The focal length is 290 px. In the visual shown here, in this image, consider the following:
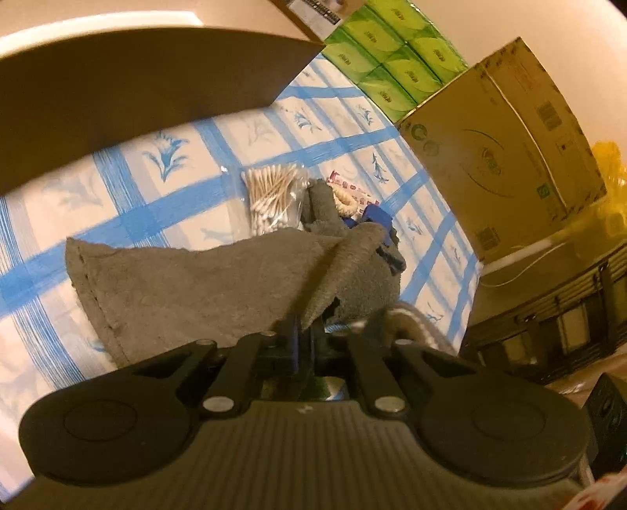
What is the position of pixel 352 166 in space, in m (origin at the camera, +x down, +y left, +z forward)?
(-0.126, -0.074, 0.435)

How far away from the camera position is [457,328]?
17.98 inches

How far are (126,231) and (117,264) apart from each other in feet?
0.136

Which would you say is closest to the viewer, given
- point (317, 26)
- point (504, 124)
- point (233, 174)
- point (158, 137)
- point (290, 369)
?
point (290, 369)

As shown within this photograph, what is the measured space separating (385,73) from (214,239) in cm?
58.5

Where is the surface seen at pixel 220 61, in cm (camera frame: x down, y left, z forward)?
(-15.9, 7.2, 20.3)

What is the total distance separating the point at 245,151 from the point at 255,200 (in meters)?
0.071

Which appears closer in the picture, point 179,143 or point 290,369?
point 290,369

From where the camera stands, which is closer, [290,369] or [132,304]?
[290,369]

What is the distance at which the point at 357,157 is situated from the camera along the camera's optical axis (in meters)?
0.457

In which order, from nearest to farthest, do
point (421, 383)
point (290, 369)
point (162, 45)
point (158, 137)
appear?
point (421, 383) → point (290, 369) → point (162, 45) → point (158, 137)

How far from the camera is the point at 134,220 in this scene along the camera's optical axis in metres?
0.201

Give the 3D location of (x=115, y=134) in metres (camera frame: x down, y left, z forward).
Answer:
(-0.095, 0.158, 0.193)

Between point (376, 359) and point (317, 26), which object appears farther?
point (317, 26)

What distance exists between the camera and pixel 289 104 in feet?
1.298

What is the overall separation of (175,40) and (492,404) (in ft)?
0.794

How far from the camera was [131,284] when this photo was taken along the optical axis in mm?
165

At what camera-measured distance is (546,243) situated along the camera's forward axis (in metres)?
0.766

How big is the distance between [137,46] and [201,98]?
11.5 centimetres

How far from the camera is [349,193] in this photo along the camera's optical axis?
0.384 meters

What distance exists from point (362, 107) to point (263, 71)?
0.361 m

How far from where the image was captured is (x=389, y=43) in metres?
0.523

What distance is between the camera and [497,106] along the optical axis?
48.1 centimetres
